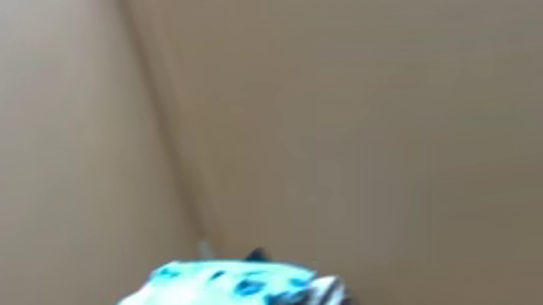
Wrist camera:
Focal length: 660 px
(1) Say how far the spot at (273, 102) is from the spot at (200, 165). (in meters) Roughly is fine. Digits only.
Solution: 0.22
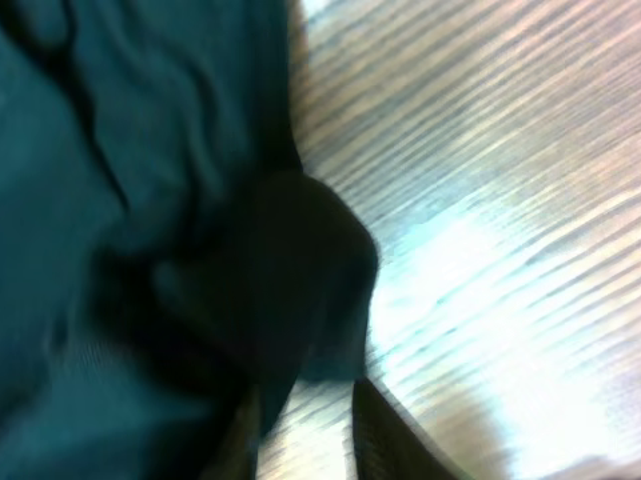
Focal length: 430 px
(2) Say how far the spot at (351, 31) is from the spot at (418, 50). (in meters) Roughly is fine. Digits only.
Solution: 0.03
